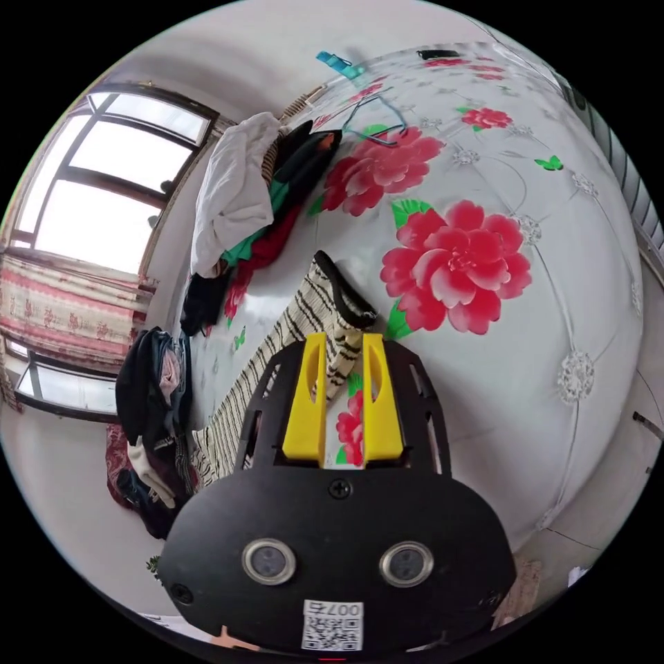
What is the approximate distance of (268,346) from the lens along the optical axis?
0.27m

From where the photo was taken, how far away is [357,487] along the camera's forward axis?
0.04 metres

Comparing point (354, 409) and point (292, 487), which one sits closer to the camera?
point (292, 487)

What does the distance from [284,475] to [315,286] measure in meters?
0.20

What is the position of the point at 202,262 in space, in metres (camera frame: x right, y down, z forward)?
(-0.213, -0.123, 0.259)

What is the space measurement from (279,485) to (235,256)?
14.49 inches

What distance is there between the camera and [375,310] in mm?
174

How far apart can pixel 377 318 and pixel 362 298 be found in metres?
0.03

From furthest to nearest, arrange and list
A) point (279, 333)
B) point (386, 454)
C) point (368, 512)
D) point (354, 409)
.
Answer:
point (279, 333) > point (354, 409) > point (386, 454) > point (368, 512)

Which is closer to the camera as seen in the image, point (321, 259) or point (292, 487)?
point (292, 487)

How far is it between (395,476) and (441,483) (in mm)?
15

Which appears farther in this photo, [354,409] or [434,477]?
[354,409]

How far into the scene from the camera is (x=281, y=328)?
0.25 metres

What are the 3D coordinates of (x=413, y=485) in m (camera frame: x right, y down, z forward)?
(0.023, 0.042, 0.043)

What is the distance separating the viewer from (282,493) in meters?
0.04

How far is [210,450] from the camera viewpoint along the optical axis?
13.26 inches

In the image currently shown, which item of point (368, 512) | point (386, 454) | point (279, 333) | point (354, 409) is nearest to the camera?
point (368, 512)

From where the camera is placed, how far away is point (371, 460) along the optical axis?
0.06 m

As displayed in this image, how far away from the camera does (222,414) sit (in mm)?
326

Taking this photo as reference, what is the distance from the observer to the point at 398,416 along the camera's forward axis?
2.76 inches

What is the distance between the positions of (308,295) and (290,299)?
0.04m

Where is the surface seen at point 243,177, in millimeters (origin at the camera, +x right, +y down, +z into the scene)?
(-118, -210, 186)
